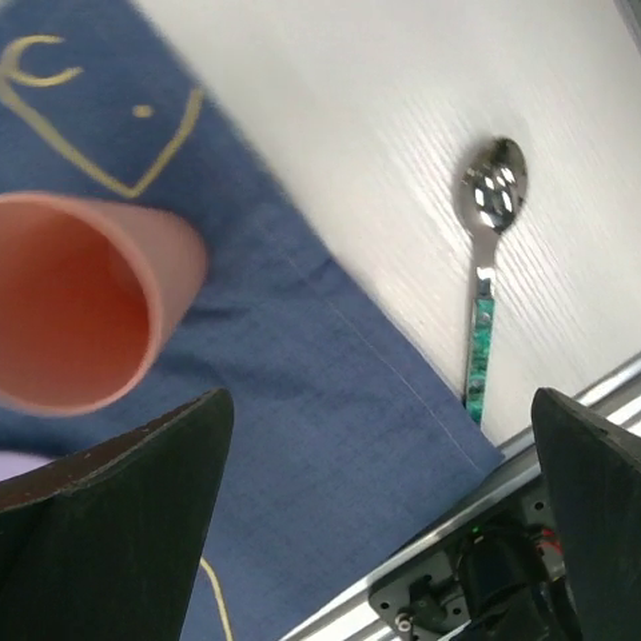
Turning the picture 90 degrees clockwise into portrait, which half would hold the cup, the top or bottom?
Top.
For someone behind the camera facing the same way, is the cup on their left-hand side?
Yes.
